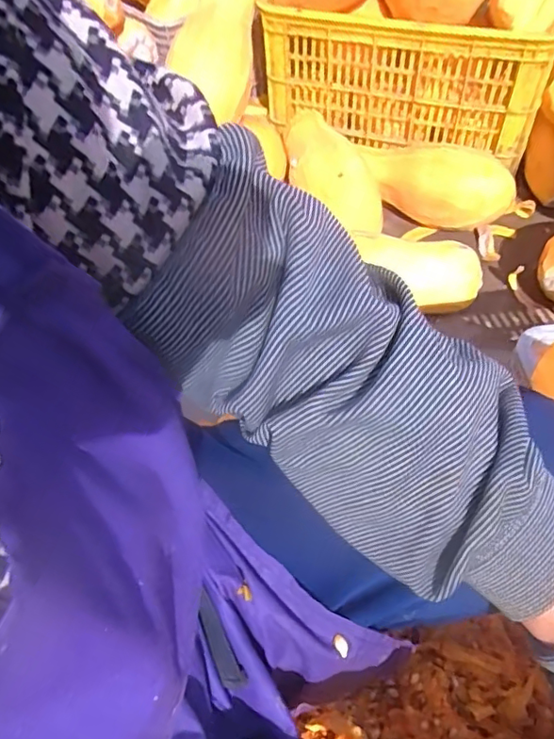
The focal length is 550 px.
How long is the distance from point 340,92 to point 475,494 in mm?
1057

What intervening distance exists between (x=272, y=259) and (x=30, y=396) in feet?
0.342

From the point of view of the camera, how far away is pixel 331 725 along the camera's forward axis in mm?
457

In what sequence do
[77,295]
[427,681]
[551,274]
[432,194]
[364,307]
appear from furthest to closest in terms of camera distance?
[432,194]
[551,274]
[427,681]
[364,307]
[77,295]

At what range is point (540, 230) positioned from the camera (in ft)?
3.528

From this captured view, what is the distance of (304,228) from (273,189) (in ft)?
0.061

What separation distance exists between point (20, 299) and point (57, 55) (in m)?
0.084

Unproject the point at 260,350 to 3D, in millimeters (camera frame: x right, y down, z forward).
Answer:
(-6, -6, 229)

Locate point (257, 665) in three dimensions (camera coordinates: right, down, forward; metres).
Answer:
(-0.011, 0.172, 0.299)

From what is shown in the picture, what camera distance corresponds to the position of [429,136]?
1.110 m

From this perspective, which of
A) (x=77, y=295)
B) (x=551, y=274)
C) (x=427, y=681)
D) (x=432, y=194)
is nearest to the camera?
(x=77, y=295)

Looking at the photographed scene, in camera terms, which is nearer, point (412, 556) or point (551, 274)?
point (412, 556)

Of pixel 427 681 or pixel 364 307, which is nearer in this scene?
pixel 364 307

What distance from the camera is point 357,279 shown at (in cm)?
23.0

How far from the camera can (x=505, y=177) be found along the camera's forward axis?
1037 millimetres

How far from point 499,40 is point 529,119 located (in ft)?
0.534

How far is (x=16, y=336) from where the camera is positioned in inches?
5.56

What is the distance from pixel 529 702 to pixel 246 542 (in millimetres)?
363

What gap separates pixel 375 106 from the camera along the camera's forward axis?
110.8cm

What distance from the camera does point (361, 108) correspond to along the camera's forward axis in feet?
3.674

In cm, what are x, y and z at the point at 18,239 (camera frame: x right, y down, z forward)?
(-5.9, -2.9, 13.2)

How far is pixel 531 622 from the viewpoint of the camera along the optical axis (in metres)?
0.230
